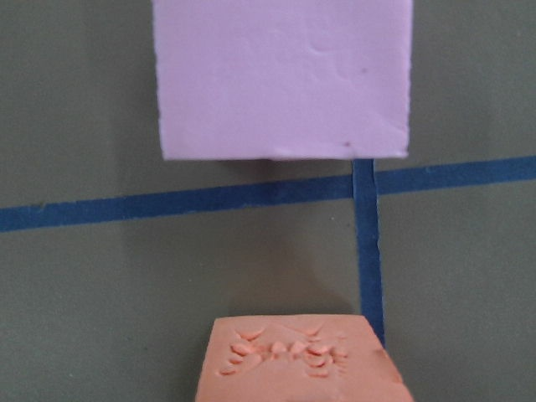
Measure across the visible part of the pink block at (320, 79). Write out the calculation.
Physical span ≈ 6.2 cm
Edge pixels: (157, 79), (409, 79)
Span in the image = 409 - 157 = 252 px
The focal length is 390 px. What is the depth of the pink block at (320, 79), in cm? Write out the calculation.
Distance = focal length × physical span / span in the image = 390 × 6.2 / 252 = 9.6 cm
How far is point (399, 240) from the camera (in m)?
0.163
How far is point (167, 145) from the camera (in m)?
0.097
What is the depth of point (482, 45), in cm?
15.2
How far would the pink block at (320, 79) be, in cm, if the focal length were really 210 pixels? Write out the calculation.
Distance = focal length × physical span / span in the image = 210 × 6.2 / 252 = 5.2 cm
